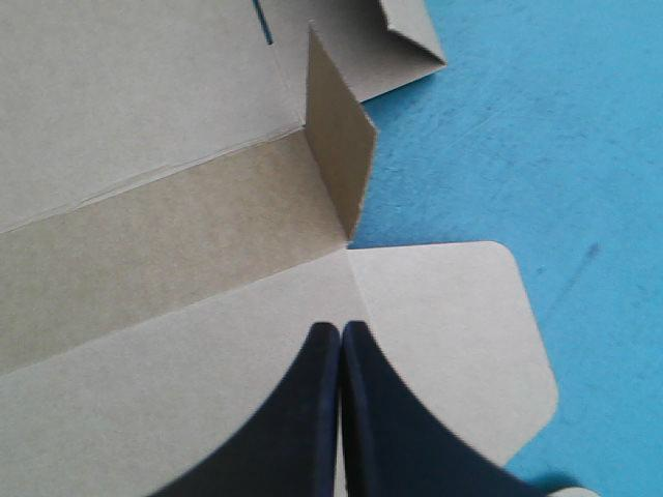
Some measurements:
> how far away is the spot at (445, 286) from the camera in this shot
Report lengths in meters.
Depth: 0.337 meters.
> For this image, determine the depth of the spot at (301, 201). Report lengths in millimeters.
That's 330 millimeters.
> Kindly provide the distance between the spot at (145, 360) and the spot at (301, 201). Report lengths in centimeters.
I get 13.7 centimeters.
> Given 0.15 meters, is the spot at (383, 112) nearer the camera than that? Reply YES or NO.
NO
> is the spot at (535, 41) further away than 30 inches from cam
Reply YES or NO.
NO
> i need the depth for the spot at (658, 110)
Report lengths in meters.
0.355 meters, roughly.
